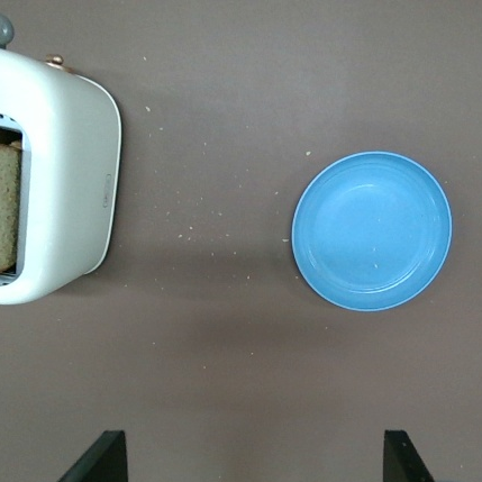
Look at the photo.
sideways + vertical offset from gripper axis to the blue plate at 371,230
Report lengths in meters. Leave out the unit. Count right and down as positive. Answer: (0.119, -0.083)
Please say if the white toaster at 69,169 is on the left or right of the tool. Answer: left
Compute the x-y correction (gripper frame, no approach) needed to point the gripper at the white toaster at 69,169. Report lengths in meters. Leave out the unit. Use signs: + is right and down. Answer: (-0.184, -0.137)
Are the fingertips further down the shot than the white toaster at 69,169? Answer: Yes.
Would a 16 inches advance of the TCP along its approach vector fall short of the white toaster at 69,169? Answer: No.
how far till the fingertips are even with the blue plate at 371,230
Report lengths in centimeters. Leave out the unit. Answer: 39.5
